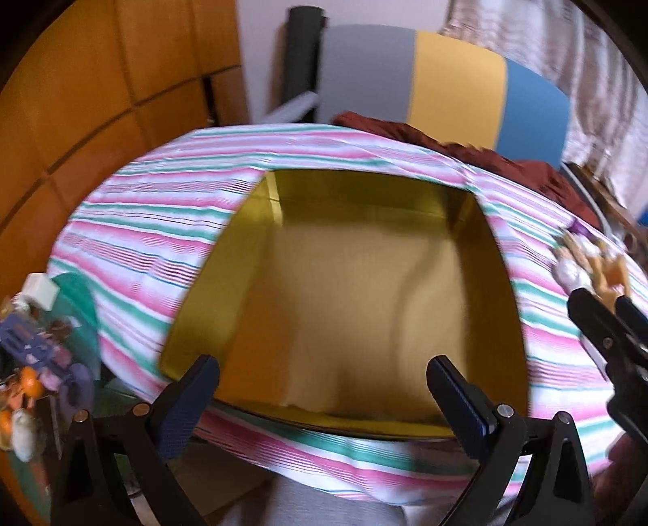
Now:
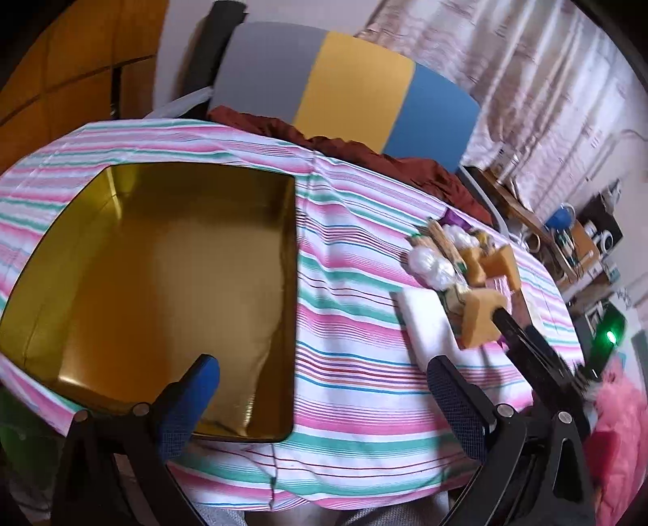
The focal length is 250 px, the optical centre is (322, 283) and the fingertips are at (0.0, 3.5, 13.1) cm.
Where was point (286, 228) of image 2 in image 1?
[462, 239]
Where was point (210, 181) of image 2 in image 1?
[377, 190]
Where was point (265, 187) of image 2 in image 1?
[442, 199]
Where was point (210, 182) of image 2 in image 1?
[377, 190]
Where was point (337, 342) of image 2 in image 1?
[527, 346]
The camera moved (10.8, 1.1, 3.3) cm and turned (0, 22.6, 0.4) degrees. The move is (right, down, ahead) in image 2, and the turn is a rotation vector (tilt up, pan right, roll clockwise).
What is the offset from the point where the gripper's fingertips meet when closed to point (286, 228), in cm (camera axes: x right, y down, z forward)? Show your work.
In image 1: (462, 239)
Lens distortion: too large to triangulate
Estimated depth: about 27.2 cm
Right of the camera = (x - centre x) * depth / focal length = (286 - 322) * 27.2 / 250 = -3.9 cm
Down from the camera = (y - centre y) * depth / focal length = (228 - 283) * 27.2 / 250 = -6.0 cm
From the fingertips = (right, down, depth) - fingertips = (-3.9, -6.0, 27.2) - (0.0, 3.5, 13.1) = (-3.9, -9.5, 14.1) cm
Would the fingertips close on that exact spot? no
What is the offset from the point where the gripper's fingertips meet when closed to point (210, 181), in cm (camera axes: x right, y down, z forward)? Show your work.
In image 1: (377, 190)
Lens distortion: too large to triangulate
Estimated depth: about 27.2 cm
Right of the camera: about -14.0 cm
Down from the camera: about -12.8 cm
From the fingertips = (right, down, depth) - fingertips = (-14.0, -12.8, 27.2) - (0.0, 3.5, 13.1) = (-14.0, -16.3, 14.1) cm
Would the fingertips close on that exact spot? no
